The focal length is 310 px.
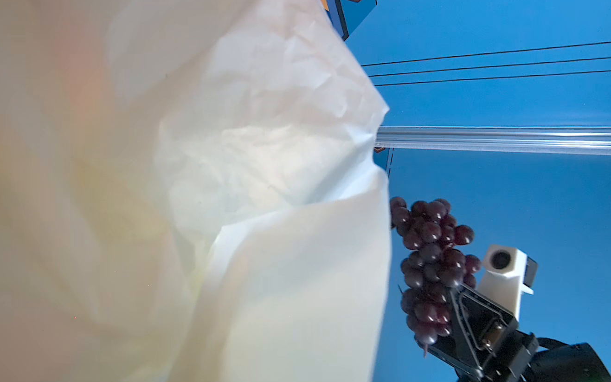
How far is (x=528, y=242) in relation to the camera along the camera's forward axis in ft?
2.63

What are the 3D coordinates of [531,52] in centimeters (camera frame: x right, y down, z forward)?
(41.7, -23.9, 65.9)

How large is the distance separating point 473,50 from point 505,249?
45.0 centimetres

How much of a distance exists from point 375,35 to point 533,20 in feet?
0.86

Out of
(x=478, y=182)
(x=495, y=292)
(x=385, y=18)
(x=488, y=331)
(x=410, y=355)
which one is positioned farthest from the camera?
(x=478, y=182)

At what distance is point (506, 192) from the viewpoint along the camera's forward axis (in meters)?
0.85

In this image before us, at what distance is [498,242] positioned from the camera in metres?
0.82

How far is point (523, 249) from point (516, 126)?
0.930 feet

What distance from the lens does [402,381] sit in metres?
0.76

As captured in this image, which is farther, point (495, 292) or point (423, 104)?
point (423, 104)

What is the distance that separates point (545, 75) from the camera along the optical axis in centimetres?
70.1

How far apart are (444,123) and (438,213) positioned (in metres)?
0.65

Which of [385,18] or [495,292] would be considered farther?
[385,18]

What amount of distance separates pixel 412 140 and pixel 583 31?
404 millimetres

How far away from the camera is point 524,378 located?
0.36m

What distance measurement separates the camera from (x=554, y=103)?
76.3 centimetres

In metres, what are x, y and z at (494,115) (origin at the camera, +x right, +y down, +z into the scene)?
(0.453, -0.168, 0.838)

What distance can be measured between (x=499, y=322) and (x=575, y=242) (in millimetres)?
601

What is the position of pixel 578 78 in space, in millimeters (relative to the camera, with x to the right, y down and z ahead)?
(525, -201, 695)

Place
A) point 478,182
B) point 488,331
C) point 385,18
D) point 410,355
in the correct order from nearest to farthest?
point 488,331
point 385,18
point 410,355
point 478,182

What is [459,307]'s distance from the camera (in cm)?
31.6

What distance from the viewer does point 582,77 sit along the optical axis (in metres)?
0.69

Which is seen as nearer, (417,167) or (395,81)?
(395,81)
